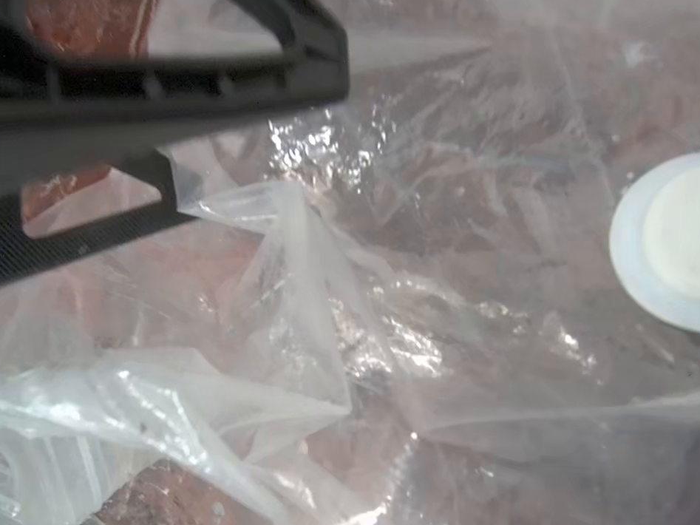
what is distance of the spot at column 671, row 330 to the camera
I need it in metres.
0.174 metres
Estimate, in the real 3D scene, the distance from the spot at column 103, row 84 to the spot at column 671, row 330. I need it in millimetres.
181 millimetres
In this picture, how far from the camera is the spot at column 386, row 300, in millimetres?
208 millimetres
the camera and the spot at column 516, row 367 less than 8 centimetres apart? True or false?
false
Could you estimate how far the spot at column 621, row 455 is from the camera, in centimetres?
16.7 centimetres
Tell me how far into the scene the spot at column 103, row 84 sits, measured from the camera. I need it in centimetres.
7.4 centimetres
